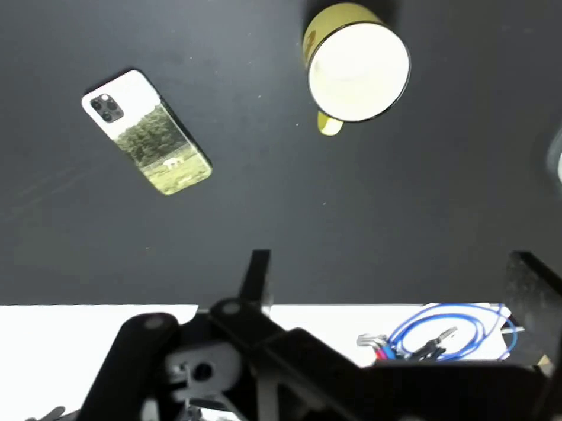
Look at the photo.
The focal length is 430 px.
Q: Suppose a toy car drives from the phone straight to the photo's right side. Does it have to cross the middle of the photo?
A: Yes.
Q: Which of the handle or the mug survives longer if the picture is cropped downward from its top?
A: The handle.
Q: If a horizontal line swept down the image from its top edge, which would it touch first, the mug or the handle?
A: The mug.
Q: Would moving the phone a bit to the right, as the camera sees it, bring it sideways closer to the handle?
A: Yes.
